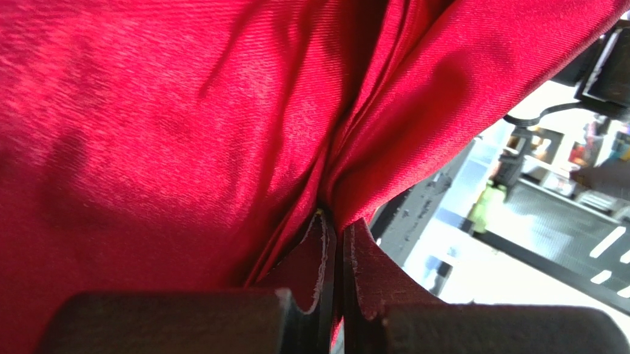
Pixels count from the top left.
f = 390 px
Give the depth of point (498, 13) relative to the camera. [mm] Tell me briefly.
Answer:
From where the picture was taken, point (498, 13) is about 115mm away.
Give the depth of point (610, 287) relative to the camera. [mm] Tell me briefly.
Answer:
From where the picture was taken, point (610, 287) is about 3080mm away.
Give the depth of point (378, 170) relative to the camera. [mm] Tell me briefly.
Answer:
From where the picture was taken, point (378, 170) is about 126mm away.
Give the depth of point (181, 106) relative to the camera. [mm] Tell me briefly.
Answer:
From where the picture was taken, point (181, 106) is about 76mm away.
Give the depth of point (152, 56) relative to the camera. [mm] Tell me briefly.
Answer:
From where the picture was taken, point (152, 56) is about 67mm away.
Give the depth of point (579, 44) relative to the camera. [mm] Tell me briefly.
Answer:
From where the picture was taken, point (579, 44) is about 122mm away.
